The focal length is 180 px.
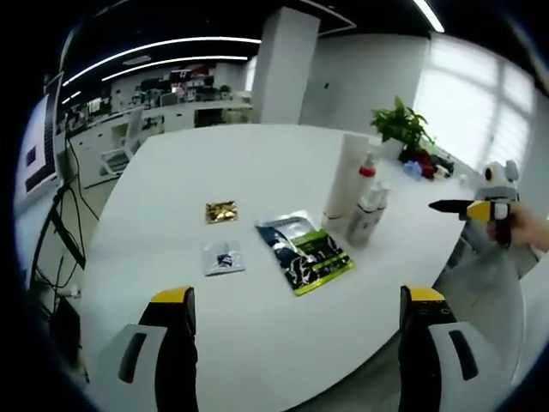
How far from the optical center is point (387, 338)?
18.3 cm

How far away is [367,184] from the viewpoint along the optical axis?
12.07 inches

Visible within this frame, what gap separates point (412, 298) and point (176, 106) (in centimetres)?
310.7

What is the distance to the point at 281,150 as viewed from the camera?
68.9cm

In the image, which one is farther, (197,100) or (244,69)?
(244,69)

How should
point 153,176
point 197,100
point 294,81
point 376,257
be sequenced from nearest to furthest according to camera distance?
1. point 376,257
2. point 153,176
3. point 294,81
4. point 197,100

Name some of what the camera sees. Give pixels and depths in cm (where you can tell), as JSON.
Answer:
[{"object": "gold packet", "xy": [221, 211], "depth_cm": 34.7}, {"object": "flat green sachet", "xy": [304, 254], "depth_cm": 29.0}, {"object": "red-collared pump bottle", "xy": [364, 190]}, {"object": "clear packet", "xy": [223, 257]}, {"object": "small white bottle", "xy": [371, 219], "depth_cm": 29.3}, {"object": "tall white tube", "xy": [351, 176], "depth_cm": 28.4}]

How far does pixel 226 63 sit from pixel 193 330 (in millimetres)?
6038

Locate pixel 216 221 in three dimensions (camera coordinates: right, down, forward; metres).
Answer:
(-0.143, 0.017, 0.324)

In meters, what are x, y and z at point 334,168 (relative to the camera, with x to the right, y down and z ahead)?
(0.152, -0.153, 0.621)

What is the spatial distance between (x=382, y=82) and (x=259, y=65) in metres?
1.91

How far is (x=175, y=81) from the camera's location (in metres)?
2.86

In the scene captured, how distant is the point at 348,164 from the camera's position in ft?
0.88

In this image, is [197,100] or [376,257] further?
[197,100]

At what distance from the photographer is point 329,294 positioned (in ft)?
0.79

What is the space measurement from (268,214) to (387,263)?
25.3 centimetres

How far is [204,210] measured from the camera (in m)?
0.34

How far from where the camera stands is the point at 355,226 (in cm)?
30.2
